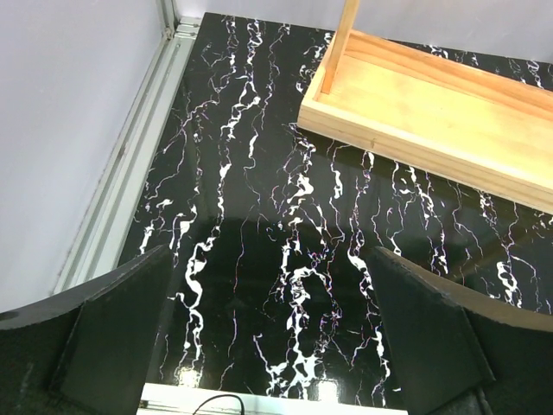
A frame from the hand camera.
Q: What is the distance between the camera and point <227, 105> (meters)? Leave out the unit.
A: 0.59
Q: What is the distance between the camera and the wooden rack at <432, 104> (meters)? Leave out the unit.
A: 0.63
Q: What is the distance between the camera and point <180, 379> (meters)? Leave out the unit.
A: 0.38
